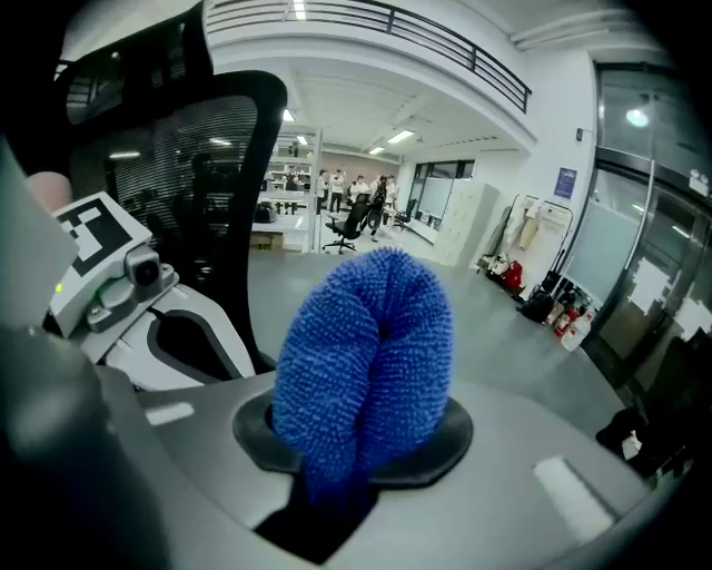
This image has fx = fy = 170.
I'm trying to tell which is farther from the camera, the point at 506,257 or the point at 481,377.
Options: the point at 481,377 | the point at 506,257
the point at 506,257
In this picture, how far from the camera is the point at 411,247?
Options: 2.1 m | 4.1 m | 8.1 m | 15.9 m
4.1 m
What is the distance between the camera and the point at 358,149?
Options: 9.0 m | 16.8 m | 4.8 m | 31.4 m
4.8 m
Please tell me the depth of the point at 332,249 as seen from the camera.
Options: 6.5 m | 3.1 m
3.1 m
So how much further back is the point at 330,190 than the point at 377,125, then?
Options: 2.0 m | 1.1 m
2.0 m
